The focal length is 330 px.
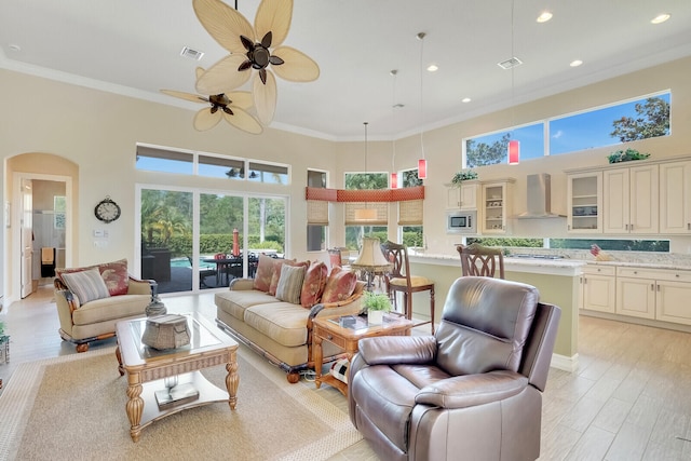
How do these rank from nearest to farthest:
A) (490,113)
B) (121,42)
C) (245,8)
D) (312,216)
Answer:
(245,8)
(121,42)
(490,113)
(312,216)

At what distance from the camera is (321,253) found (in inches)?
339

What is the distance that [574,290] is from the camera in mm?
3258

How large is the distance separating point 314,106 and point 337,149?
217 centimetres

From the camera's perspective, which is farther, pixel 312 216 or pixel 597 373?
pixel 312 216

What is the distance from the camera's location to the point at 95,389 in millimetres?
2836

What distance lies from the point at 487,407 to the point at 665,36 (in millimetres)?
5626

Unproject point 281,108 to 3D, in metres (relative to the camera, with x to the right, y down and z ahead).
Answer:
(-1.33, -2.53, 6.83)

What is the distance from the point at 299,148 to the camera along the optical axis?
8.12m

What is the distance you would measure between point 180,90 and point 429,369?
6194 mm

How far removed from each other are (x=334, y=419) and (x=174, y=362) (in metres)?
1.21

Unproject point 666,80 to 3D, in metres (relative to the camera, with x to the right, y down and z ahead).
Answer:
(4.64, -2.17, 4.75)

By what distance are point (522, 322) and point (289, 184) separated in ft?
22.2

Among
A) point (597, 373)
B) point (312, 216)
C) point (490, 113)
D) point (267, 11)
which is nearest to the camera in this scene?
point (267, 11)

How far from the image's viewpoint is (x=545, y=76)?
5438mm

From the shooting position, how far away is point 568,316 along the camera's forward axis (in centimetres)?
327

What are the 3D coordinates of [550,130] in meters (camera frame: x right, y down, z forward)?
(3.71, -1.82, 5.96)

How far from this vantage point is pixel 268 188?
25.2ft

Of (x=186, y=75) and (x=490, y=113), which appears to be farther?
(x=490, y=113)

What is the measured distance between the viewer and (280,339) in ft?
9.87

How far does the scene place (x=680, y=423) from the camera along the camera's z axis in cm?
231

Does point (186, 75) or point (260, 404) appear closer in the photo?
point (260, 404)

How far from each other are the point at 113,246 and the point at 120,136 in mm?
1967
